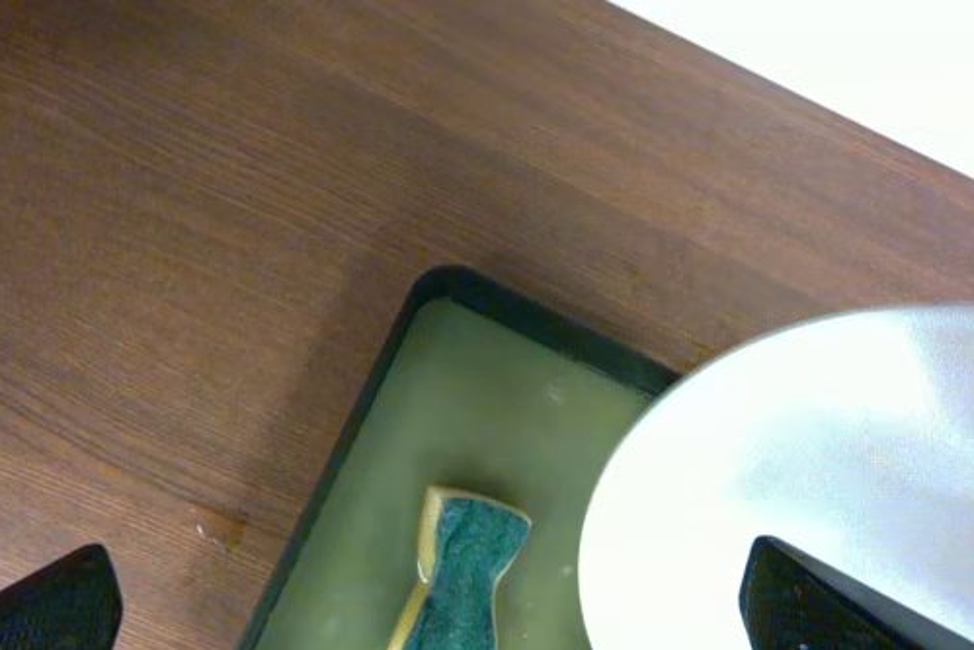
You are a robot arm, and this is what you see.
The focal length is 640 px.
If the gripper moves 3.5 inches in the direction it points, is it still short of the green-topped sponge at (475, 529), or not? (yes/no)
Yes.
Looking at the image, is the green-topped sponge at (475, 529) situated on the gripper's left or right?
I'd say right.
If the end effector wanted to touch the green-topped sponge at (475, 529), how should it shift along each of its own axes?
You'd move 0.8 inches to the right, 6.0 inches down and 7.2 inches forward.
